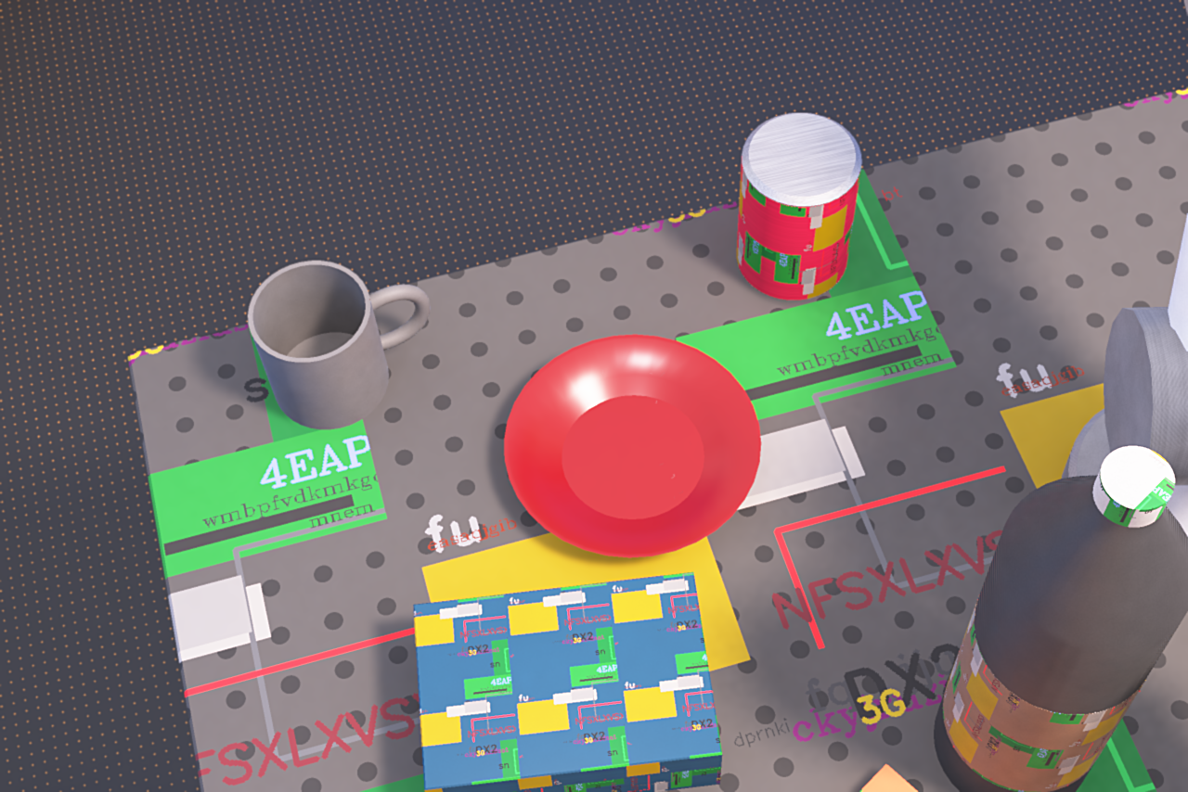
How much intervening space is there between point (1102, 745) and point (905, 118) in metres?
1.329

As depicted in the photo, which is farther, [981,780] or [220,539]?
[220,539]

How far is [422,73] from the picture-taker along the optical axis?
2.177 m

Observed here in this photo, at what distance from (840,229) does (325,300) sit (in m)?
0.331

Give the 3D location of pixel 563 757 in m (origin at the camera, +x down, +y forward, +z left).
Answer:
(0.195, 0.936, 0.016)

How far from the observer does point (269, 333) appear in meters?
1.099

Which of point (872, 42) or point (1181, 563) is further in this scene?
point (872, 42)

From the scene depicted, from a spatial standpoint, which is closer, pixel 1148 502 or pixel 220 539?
pixel 1148 502

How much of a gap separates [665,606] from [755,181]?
271mm

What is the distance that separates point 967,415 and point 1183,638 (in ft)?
0.619

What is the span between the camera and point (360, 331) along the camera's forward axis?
1.050 m

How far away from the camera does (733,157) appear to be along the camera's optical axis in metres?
2.089

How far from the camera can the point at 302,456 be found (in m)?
1.098

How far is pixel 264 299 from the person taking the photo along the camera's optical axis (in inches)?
42.37

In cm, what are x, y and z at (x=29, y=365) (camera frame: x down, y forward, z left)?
(-3.4, 196.9, 64.2)

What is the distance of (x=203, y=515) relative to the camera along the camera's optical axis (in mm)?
1079

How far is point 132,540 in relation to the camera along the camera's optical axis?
184.8cm
